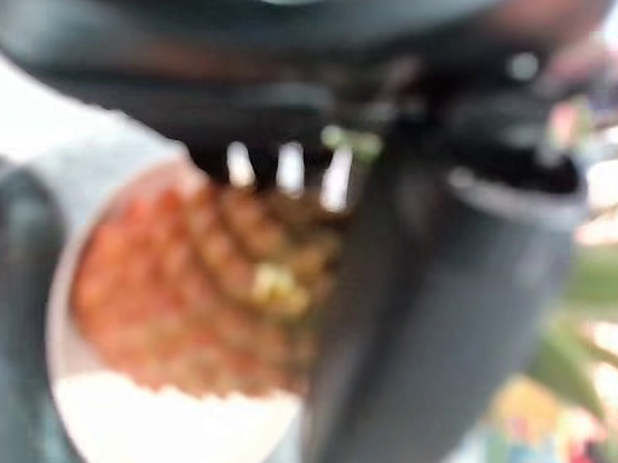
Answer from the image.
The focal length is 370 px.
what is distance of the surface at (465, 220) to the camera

4.8cm.

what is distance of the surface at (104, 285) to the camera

11.3cm.

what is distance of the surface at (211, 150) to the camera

10.5cm.

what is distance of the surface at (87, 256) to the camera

11.6cm.

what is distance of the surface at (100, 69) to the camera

4.9cm.

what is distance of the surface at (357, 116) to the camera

6.4cm.

